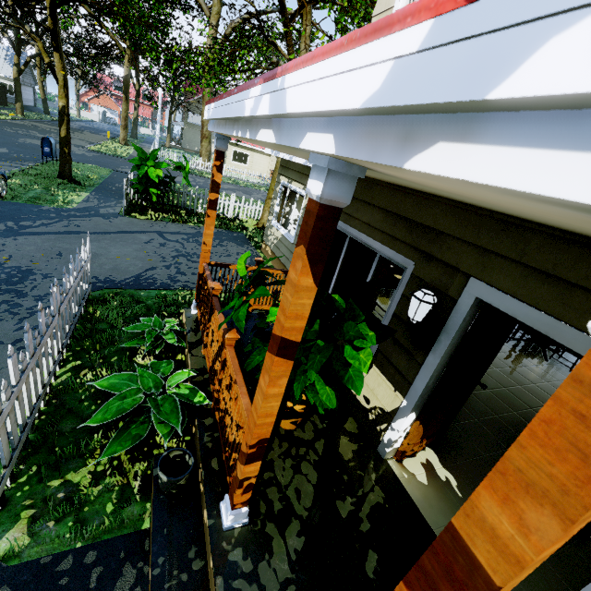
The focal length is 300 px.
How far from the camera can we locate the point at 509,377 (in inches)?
234

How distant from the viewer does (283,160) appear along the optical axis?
9.11 metres

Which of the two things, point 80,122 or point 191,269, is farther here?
point 80,122

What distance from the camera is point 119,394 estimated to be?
9.95 feet

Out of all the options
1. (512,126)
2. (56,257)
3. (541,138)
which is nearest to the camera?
(541,138)

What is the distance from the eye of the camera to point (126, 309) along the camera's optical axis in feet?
17.7

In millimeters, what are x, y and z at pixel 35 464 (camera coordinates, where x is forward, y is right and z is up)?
(2799, -2462, -1605)

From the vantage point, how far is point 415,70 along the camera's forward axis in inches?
24.9

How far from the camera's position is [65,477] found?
280 cm

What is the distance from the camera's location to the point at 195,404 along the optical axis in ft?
11.0

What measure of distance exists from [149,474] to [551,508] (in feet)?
11.3

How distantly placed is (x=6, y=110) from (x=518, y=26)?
47.5 m

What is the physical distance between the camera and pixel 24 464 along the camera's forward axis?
9.25 feet

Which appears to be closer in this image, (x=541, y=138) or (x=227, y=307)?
(x=541, y=138)

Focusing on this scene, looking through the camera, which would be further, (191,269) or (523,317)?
(191,269)

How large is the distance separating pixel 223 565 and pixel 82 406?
2.35m

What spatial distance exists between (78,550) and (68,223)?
28.6 ft

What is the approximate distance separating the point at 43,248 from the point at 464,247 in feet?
27.2

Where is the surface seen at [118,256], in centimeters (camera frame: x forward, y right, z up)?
(730, -437, 97)

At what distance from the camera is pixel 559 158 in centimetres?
45

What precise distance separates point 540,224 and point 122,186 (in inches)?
649

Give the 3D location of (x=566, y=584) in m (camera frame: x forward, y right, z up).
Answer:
(2.66, 2.44, -2.61)

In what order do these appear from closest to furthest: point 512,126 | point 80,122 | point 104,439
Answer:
point 512,126, point 104,439, point 80,122
